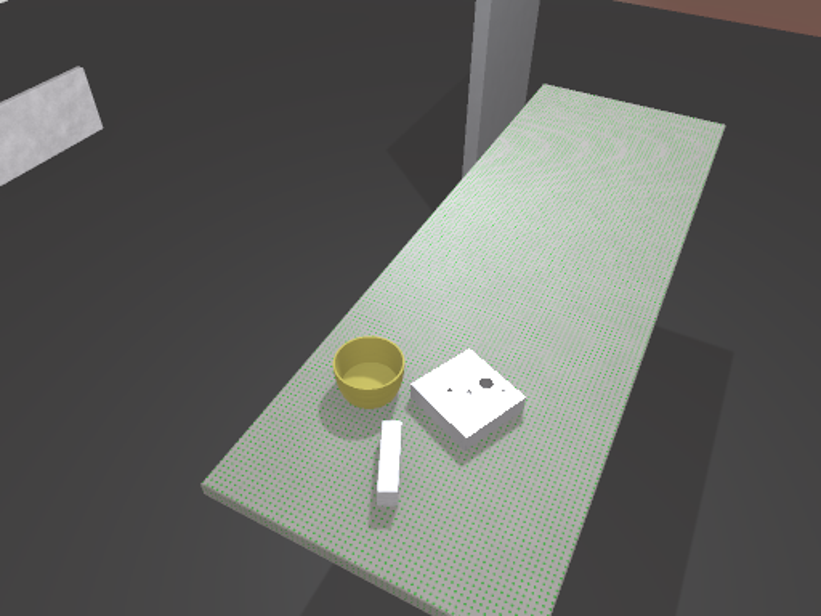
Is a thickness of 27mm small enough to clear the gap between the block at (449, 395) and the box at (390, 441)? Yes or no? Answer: Yes
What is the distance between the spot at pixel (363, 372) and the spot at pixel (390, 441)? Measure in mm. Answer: 169mm
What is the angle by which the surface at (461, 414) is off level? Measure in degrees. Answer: 0°
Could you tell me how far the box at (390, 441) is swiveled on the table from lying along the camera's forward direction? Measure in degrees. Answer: 1°
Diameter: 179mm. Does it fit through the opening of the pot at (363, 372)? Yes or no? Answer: No
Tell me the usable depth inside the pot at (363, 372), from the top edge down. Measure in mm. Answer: 53mm
